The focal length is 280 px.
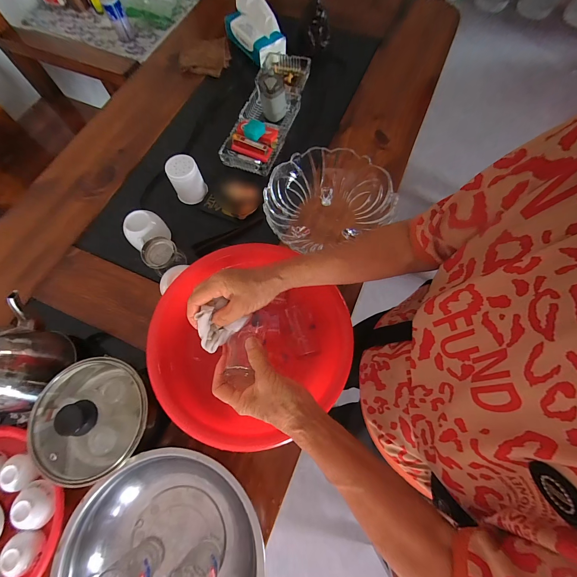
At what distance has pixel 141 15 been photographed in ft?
3.536

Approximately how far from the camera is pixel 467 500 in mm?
261

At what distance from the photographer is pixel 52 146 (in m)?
1.268

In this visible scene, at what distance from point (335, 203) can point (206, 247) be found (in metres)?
0.280

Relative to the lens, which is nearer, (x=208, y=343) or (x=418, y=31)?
(x=208, y=343)

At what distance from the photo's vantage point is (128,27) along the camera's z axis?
3.368 ft

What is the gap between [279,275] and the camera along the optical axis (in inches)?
13.03

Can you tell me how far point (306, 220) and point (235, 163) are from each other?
0.756 feet

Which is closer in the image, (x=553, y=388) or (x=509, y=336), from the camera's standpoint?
(x=553, y=388)

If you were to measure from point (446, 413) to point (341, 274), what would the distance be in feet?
0.613

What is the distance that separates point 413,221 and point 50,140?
5.273 ft

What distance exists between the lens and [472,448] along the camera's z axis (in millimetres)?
236

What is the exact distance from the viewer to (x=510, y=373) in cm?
21.4

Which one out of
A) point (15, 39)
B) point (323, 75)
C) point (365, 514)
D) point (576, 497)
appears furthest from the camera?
point (15, 39)

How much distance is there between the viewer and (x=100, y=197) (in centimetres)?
62.8

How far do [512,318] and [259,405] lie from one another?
0.810 feet

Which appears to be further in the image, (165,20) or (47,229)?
(165,20)

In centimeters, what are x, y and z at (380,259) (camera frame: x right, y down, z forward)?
(11.6, -3.7, 35.4)

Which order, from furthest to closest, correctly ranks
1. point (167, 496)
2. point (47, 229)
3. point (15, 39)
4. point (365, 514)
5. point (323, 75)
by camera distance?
point (15, 39)
point (323, 75)
point (47, 229)
point (167, 496)
point (365, 514)

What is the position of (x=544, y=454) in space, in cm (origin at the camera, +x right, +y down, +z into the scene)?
(17.0, 11.0, 18.6)

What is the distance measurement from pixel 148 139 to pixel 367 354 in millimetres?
722

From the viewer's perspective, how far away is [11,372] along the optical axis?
1.343 feet

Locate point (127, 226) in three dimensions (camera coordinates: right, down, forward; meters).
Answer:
(-0.303, -0.117, 0.526)
